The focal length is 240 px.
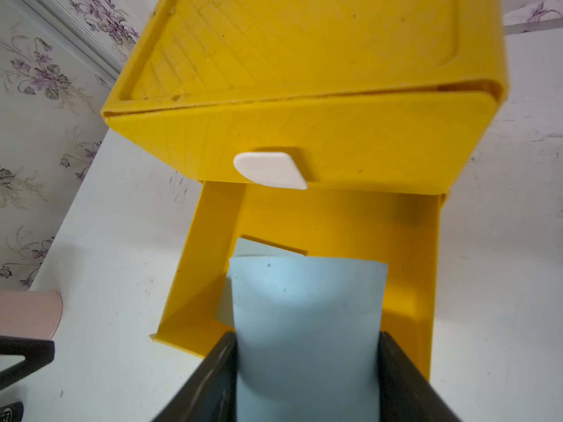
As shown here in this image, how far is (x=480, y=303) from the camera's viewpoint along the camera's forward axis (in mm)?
215

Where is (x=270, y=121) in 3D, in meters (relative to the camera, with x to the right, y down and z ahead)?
(-0.004, -0.037, 0.106)

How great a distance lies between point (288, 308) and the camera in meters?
0.07

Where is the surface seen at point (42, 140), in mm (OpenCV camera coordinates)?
(-495, -136, 536)

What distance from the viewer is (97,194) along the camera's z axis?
19.80 inches

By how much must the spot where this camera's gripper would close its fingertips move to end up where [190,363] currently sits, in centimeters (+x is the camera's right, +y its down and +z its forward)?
(-12.3, 12.9, 21.6)

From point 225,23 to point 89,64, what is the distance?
66.0 cm

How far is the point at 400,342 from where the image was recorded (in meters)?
0.17

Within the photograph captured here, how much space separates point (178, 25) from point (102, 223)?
44.0 centimetres

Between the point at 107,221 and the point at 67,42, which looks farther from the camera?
the point at 67,42

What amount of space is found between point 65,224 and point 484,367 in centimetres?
69.5

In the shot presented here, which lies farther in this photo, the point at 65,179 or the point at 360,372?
the point at 65,179

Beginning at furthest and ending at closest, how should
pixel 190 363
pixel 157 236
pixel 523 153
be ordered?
pixel 157 236, pixel 190 363, pixel 523 153

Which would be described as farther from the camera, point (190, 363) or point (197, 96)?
point (190, 363)

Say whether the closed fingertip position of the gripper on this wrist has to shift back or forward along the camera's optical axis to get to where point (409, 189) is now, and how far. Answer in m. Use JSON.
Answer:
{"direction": "forward", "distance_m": 0.024}

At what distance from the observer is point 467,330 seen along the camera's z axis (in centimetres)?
21.3

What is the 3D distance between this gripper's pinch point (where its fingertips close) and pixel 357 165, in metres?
0.08

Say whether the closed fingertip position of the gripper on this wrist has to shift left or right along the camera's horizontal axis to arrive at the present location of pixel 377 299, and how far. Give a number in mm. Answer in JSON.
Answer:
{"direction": "right", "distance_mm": 23}

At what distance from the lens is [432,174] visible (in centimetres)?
10.4

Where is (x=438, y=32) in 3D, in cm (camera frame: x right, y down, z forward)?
(5.4, -5.7, 7.6)

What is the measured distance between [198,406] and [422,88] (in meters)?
0.11

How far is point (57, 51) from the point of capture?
1.768 ft

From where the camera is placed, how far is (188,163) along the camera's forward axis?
164 millimetres

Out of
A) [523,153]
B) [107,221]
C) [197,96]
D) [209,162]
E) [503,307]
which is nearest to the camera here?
[197,96]

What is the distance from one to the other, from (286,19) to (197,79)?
5.0cm

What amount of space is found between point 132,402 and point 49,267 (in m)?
0.32

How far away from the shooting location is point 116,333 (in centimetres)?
37.1
